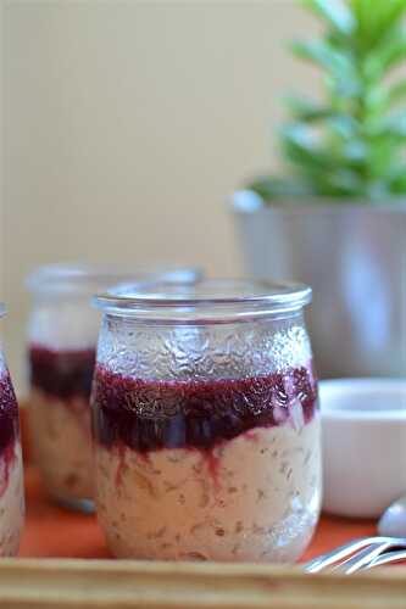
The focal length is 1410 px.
By my estimate, the glass jar rim at (204, 300) is 408 mm from the camera.
The image puts the dessert in jar at (206, 422) at a depth of 400 mm.
By my estimate, the dark purple fruit sauce at (194, 408) is 400 mm from the camera.
The distance from the camera to the surface at (140, 441) is 405 mm.
The camera's distance to the green leaf at (331, 65) is greater than its distance to the surface at (224, 519) by 163 mm.
The depth offset of the surface at (154, 180) relative to the surface at (284, 250) is 153 mm.
